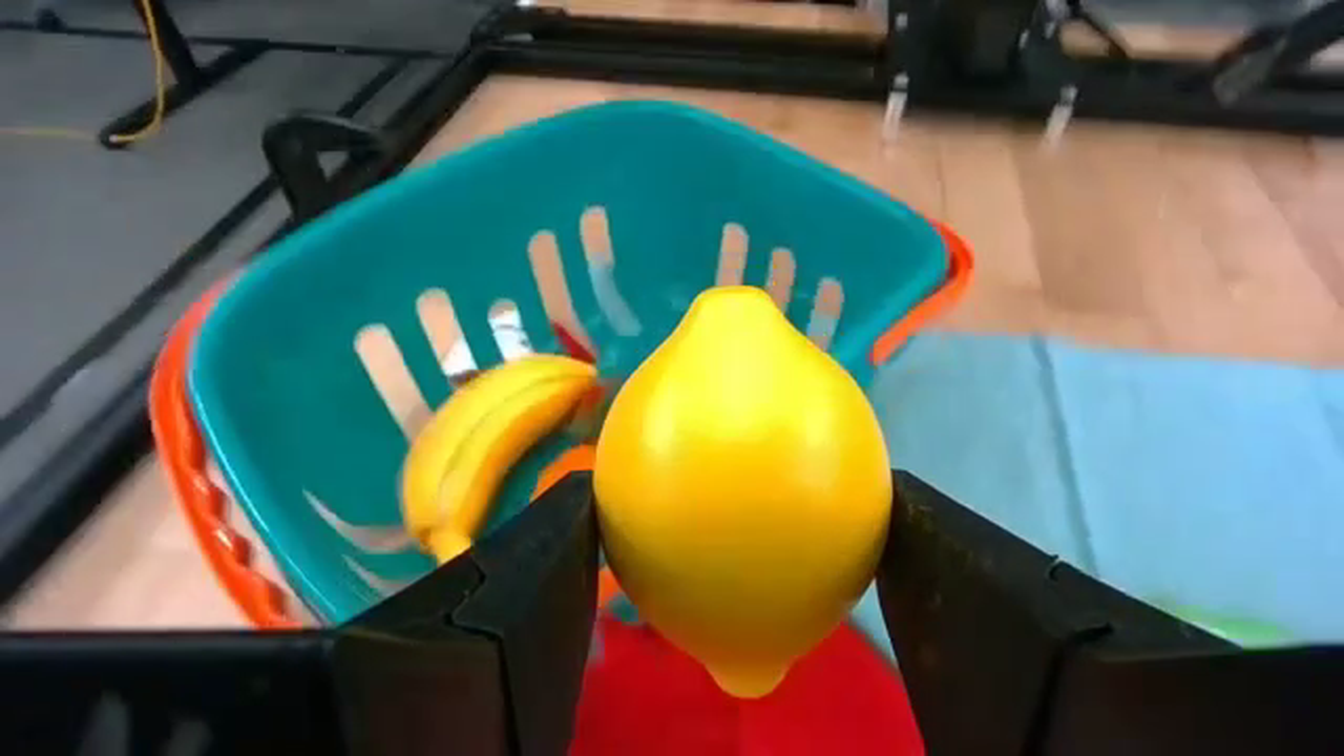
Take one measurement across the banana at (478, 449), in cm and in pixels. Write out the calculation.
True size ~ 8.7 cm
Opposite edges: (406, 529), (563, 358)
Size in pixels = sqrt((563 - 406)**2 + (529 - 358)**2) = 232 px
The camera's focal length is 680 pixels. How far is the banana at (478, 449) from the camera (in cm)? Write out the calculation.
Distance = focal length * true size / size in pixels = 680 * 8.7 / 232 = 25.5 cm
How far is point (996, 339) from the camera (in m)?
0.317
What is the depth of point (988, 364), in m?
0.306
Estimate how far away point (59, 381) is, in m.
1.429
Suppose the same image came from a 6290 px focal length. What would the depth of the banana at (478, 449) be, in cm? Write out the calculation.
Distance = focal length * true size / size in pixels = 6290 * 8.7 / 232 = 235.9 cm
